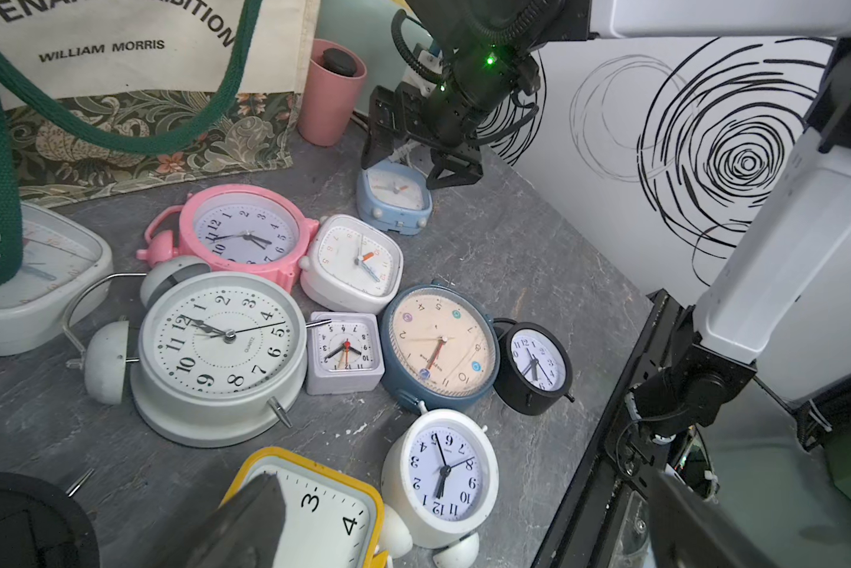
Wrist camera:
- the white clock at (26, 299) left-right relation to gripper: left
- forward reach from the jaw tips to the white clock at (26, 299) (inches): 6
